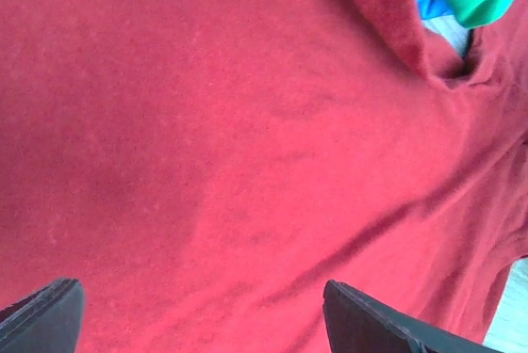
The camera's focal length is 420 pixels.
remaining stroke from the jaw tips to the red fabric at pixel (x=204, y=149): 0.089 meters
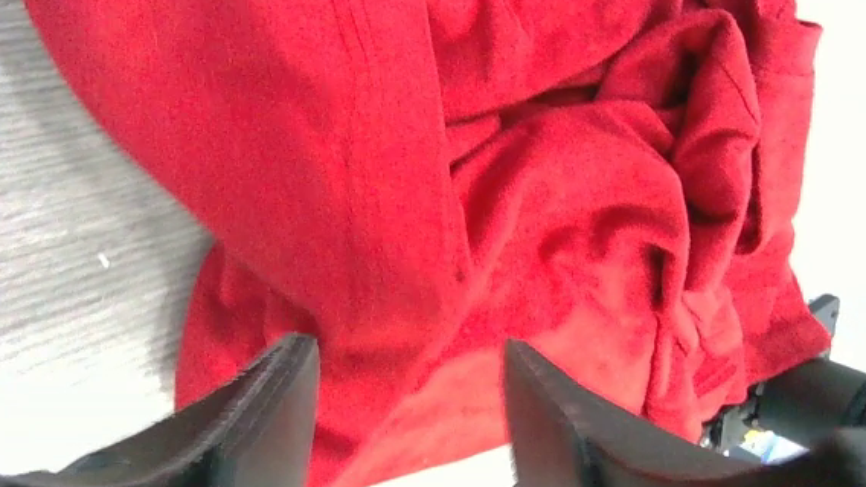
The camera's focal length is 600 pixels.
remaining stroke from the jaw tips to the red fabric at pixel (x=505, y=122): 0.088 meters
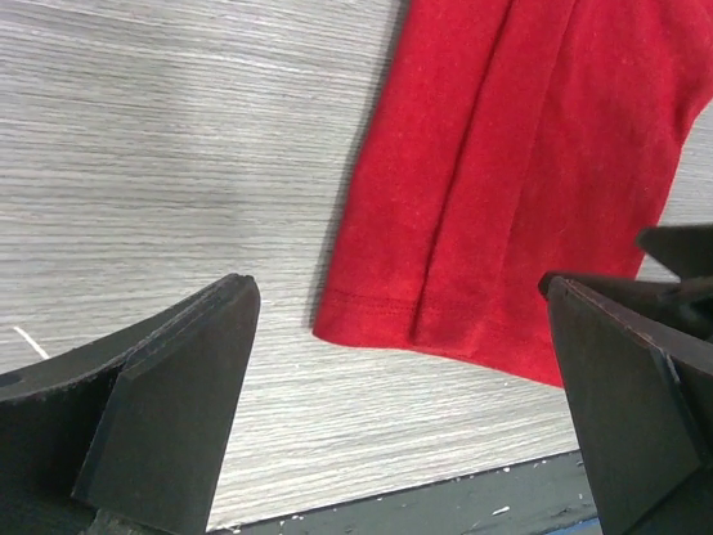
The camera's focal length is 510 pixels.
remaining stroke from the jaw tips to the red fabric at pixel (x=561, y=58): 0.168 meters
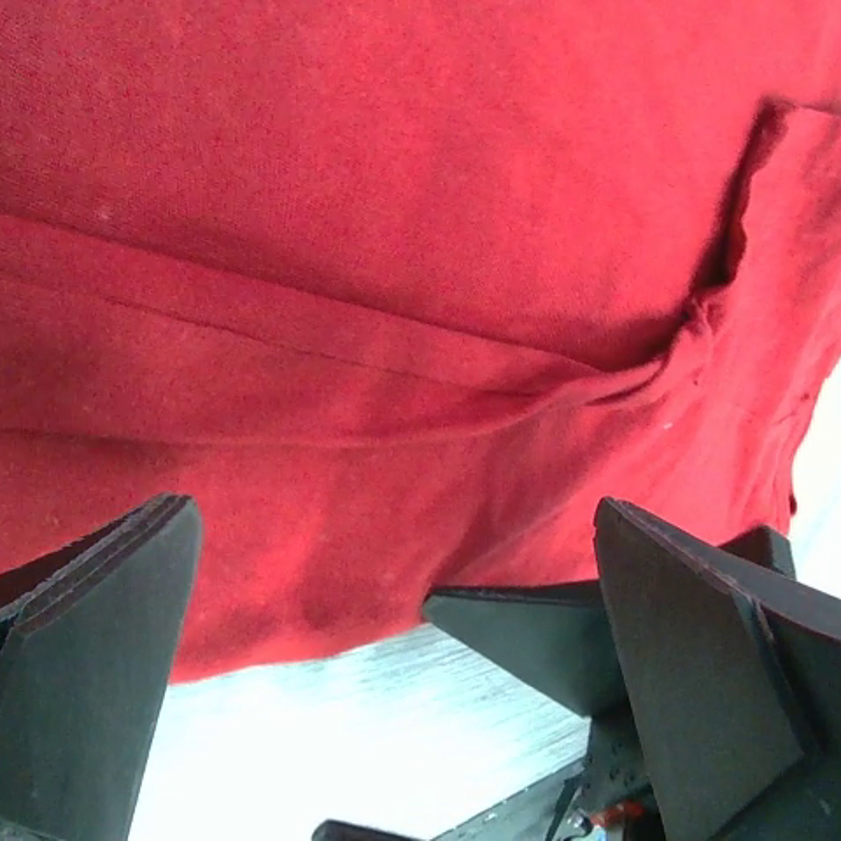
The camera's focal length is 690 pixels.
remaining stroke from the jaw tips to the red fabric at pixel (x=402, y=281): 0.064 meters
